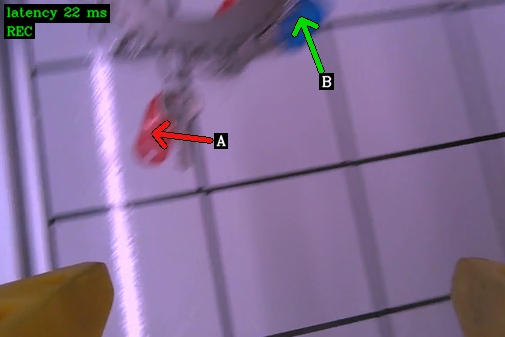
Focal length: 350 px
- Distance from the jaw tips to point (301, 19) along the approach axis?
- about 192 mm
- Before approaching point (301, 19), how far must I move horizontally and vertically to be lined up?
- 16 mm right and 45 mm up
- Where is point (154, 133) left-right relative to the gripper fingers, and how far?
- 81 mm left
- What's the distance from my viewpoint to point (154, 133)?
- about 231 mm
